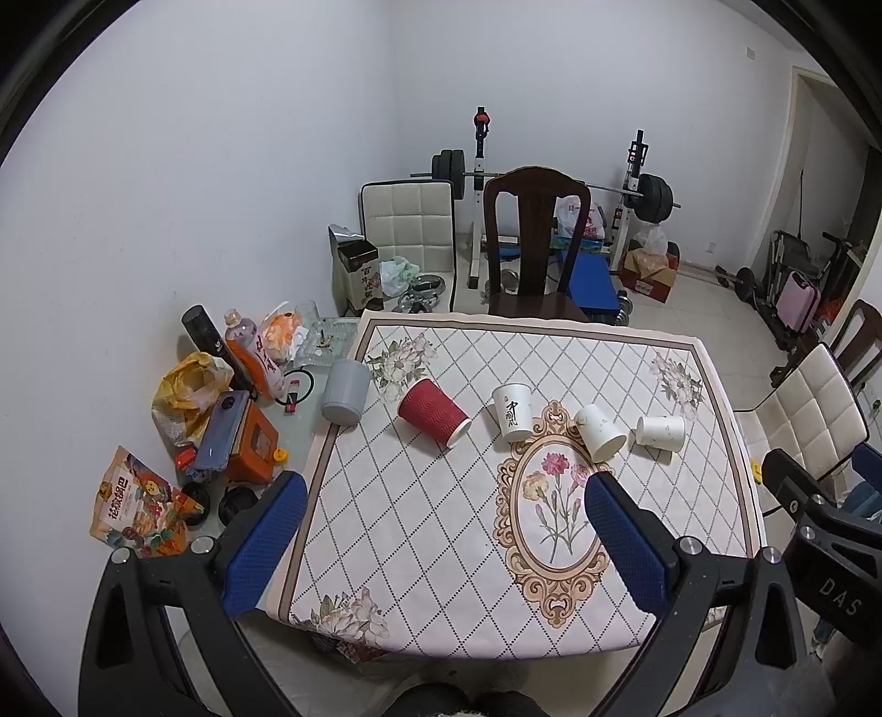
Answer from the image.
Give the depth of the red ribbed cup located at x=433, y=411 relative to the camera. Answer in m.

0.556 meters.

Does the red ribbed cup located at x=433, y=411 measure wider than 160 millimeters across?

No.

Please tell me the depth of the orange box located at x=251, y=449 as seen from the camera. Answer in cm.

49.9 centimeters.

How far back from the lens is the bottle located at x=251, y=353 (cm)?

56.4 centimeters.

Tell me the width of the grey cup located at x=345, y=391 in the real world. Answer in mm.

80 millimeters.

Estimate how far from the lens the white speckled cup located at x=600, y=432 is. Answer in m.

0.517 meters.

